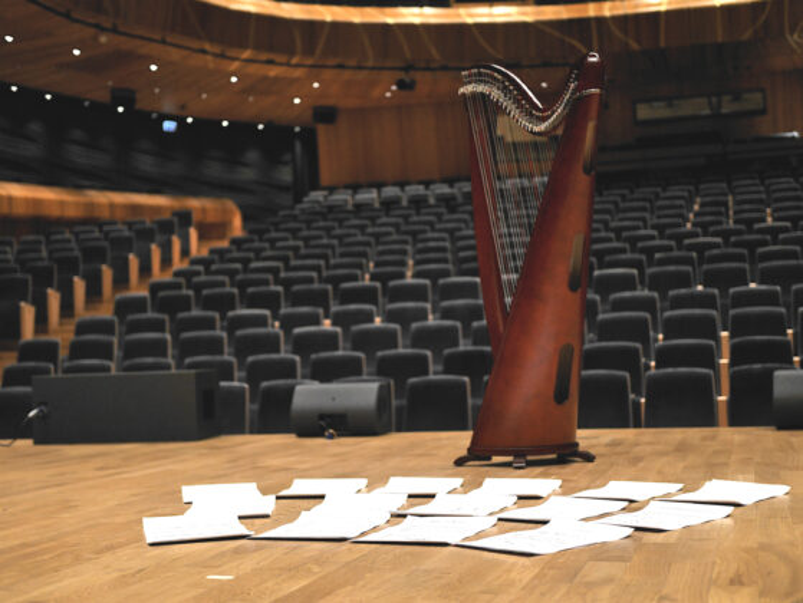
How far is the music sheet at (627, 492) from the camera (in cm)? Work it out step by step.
Edge pixels: (571, 496), (683, 484)
Actual span ~ 37.3 cm
Span in the image = sqrt((683 - 571)**2 + (496 - 484)**2) = 113 px
Focal length ~ 1160 px
Depth = focal length * actual span / span in the image = 1160 * 37.3 / 113 = 382.9 cm
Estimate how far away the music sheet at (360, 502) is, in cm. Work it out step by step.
Edge pixels: (322, 501), (405, 503)
Actual span ~ 20.6 cm
Span in the image = sqrt((405 - 322)**2 + (503 - 501)**2) = 83 px
Depth = focal length * actual span / span in the image = 1160 * 20.6 / 83 = 287.9 cm
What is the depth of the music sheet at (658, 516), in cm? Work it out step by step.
Edge pixels: (607, 517), (727, 517)
Actual span ~ 33.7 cm
Span in the image = 727 - 607 = 120 px
Depth = focal length * actual span / span in the image = 1160 * 33.7 / 120 = 325.8 cm
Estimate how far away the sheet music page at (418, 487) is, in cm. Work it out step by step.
Edge pixels: (382, 486), (461, 486)
Actual span ~ 22.2 cm
Span in the image = 461 - 382 = 79 px
Depth = focal length * actual span / span in the image = 1160 * 22.2 / 79 = 326.0 cm
